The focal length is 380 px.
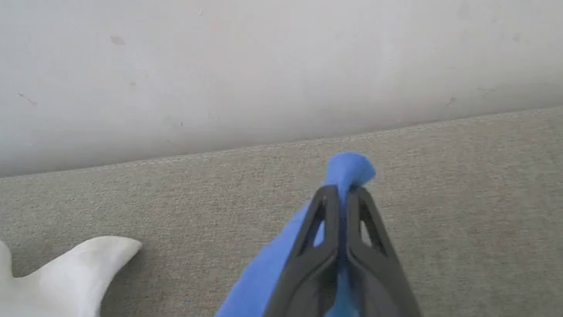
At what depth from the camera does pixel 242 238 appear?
0.235 metres

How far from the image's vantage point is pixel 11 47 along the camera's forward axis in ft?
1.008

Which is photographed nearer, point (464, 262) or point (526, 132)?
point (464, 262)

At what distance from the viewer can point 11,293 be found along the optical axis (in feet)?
0.733

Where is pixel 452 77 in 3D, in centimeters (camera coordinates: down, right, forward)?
(-6.7, 14.1, 29.7)

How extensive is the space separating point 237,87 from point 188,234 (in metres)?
0.135

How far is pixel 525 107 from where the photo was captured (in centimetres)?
32.0

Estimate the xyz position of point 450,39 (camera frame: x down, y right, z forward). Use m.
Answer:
(-0.088, 0.125, 0.265)

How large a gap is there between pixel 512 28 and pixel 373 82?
0.367 ft

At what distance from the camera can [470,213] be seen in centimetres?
21.2

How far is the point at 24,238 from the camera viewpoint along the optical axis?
0.927ft

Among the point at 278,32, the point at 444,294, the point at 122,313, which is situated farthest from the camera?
the point at 278,32

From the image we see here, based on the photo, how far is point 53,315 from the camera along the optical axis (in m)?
0.211

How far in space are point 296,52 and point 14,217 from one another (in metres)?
0.234

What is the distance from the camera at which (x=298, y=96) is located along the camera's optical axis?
33.2cm

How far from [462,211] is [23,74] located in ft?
1.139

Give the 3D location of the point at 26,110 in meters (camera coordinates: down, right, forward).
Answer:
(-0.043, -0.226, 0.373)

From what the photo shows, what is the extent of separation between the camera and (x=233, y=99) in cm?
34.2

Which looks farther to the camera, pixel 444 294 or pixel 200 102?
pixel 200 102

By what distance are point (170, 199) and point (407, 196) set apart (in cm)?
15.4

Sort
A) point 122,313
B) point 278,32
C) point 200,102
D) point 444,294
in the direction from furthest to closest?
1. point 200,102
2. point 278,32
3. point 122,313
4. point 444,294

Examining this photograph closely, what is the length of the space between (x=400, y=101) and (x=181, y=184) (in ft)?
0.633

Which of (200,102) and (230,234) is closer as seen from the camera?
(230,234)
